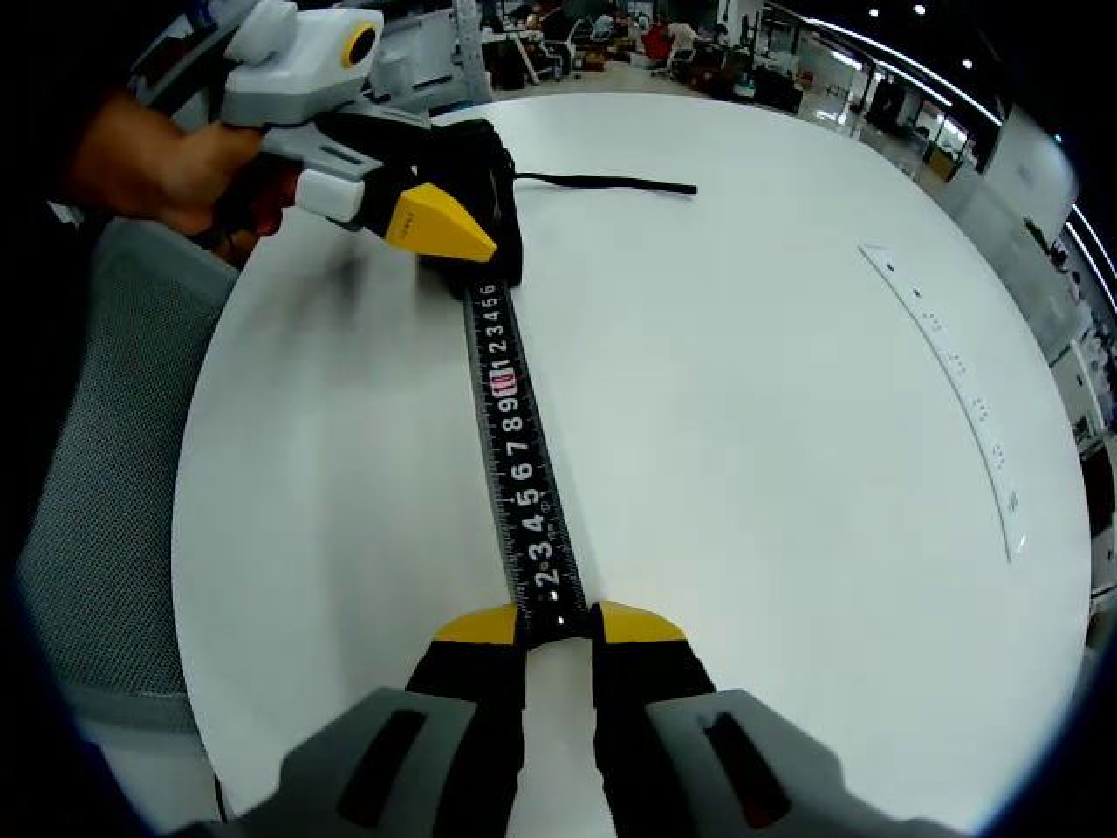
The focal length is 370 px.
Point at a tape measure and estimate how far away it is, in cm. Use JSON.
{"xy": [536, 549], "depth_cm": 11.3}
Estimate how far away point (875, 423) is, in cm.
15.1
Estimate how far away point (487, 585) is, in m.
0.131
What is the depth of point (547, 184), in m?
0.246
